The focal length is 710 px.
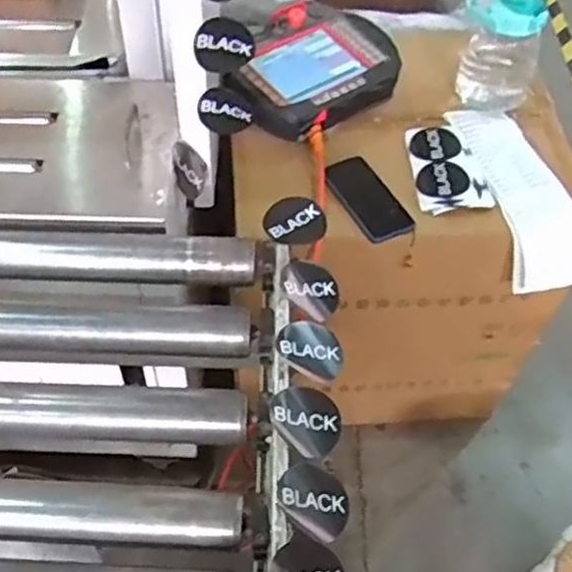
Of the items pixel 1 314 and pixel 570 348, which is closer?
pixel 1 314

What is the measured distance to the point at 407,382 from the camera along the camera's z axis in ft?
4.51

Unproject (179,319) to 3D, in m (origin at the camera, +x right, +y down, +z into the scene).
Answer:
(-0.120, 0.039, 0.791)

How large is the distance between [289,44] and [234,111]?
0.33m

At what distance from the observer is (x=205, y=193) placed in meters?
1.12

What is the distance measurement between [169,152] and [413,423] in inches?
32.58

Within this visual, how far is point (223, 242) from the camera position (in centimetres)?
84.3

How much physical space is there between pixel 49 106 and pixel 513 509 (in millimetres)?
1139

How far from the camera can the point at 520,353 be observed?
1.35m

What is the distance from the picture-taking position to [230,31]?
89.7 cm

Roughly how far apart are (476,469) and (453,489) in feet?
0.22

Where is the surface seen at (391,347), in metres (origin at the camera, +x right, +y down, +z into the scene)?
(0.186, 0.113, 1.278)

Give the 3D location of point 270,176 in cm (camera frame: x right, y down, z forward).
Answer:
(-2.6, -16.8, 114.4)

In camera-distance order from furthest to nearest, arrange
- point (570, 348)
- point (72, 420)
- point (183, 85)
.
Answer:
point (570, 348) > point (183, 85) > point (72, 420)

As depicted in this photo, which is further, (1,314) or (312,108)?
(312,108)

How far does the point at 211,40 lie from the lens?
0.90 m

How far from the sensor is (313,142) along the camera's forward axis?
3.797ft

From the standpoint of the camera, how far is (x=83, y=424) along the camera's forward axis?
2.326ft

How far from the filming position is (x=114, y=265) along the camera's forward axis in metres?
0.86

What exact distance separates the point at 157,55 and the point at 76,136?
0.16 meters

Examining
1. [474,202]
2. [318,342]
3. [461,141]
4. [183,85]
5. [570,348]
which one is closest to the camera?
[318,342]

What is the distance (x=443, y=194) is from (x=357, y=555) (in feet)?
2.21
